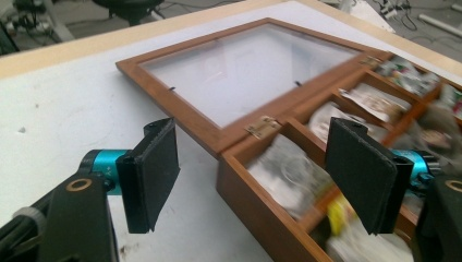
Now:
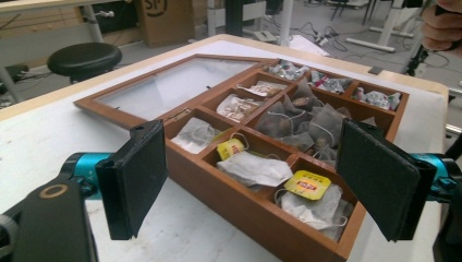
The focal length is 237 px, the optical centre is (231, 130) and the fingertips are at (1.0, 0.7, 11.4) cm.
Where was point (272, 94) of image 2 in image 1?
[393, 117]
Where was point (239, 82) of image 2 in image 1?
[342, 85]
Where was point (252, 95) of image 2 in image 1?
[363, 113]
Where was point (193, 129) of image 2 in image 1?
[283, 158]
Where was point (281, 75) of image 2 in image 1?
[397, 83]
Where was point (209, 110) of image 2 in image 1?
[304, 128]
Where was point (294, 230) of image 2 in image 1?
out of view
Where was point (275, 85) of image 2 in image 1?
[388, 98]
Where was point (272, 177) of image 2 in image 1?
out of view
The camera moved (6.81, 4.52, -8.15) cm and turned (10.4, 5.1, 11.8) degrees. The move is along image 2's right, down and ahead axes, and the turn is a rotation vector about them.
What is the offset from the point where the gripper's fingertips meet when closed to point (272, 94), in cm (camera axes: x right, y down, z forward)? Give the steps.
Match in image 1: (393, 117)
Lens distortion: small
Corrected for the turn = (393, 117) rotated by (-10.4, -5.1, -11.8) degrees = (362, 130)
Parallax in x = 362 - 272 = 90 px
Pixels from centre = 362 - 231 = 131 px
Depth = (focal length * move right - pixels from centre * move ahead) / parallax = (237 * 6.81 - 131 * (-8.15)) / 90 = (1613.97 - (-1067.65)) / 90 = 2681.62 / 90 = 29.8 cm
Right of the camera: about 5.3 cm
Down from the camera: about -4.6 cm
From the fingertips = (right, down, depth) - fingertips = (5.3, -4.6, 29.8) - (1.0, 0.7, 11.4) = (4.3, -5.3, 18.4) cm
Would closing now pinch that exact spot? no
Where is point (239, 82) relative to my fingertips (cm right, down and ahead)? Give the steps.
Match in image 1: (342, 85)
Lens distortion: small
Corrected for the turn = (342, 85) rotated by (-10.4, -5.1, -11.8) degrees = (309, 111)
Parallax in x = 309 - 239 = 70 px
Pixels from centre = 309 - 231 = 78 px
Depth = (focal length * move right - pixels from centre * move ahead) / parallax = (237 * 6.81 - 78 * (-8.15)) / 70 = (1613.97 - (-635.7)) / 70 = 2249.67 / 70 = 32.1 cm
Right of the camera = (x - centre x) * depth / focal length = (239 - 231) * 32.1 / 237 = 1.1 cm
Down from the camera = (y - centre y) * depth / focal length = (82 - 130) * 32.1 / 237 = -6.5 cm
From the fingertips = (right, down, depth) - fingertips = (1.1, -6.5, 32.1) - (1.0, 0.7, 11.4) = (0.1, -7.2, 20.7) cm
Would closing now pinch that exact spot? no
